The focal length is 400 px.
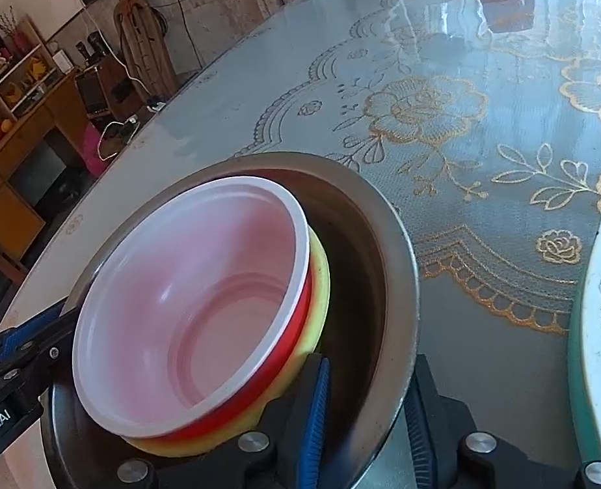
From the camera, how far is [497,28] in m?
0.30

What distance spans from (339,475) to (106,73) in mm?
2267

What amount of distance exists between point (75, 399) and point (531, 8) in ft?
1.62

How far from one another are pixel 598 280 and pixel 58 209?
9.614 ft

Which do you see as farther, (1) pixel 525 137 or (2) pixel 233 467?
(1) pixel 525 137

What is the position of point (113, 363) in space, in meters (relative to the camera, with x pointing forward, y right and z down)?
(0.158, -0.084, 0.050)

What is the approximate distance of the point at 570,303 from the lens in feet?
0.44

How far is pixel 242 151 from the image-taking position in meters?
0.31

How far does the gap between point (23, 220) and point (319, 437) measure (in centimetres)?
273.2

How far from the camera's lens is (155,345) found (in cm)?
18.0

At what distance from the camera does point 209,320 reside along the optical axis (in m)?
0.19

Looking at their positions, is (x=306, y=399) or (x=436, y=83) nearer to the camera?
(x=306, y=399)

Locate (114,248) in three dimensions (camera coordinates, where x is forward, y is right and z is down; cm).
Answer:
(19.7, -10.0, 0.1)

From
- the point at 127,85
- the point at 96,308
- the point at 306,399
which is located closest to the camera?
the point at 306,399

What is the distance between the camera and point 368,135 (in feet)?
0.84

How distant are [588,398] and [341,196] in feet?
0.36

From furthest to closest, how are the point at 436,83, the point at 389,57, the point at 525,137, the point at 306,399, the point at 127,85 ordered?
the point at 127,85
the point at 389,57
the point at 436,83
the point at 525,137
the point at 306,399

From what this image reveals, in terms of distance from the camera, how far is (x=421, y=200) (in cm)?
20.2

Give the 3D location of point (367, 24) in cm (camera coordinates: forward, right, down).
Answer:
(40.0, 6.7, -25.0)

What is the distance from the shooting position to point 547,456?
0.343 feet

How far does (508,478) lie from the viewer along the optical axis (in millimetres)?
58

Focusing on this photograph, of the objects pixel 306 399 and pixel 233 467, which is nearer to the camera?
pixel 233 467

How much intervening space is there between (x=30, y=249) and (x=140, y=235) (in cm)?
275.1
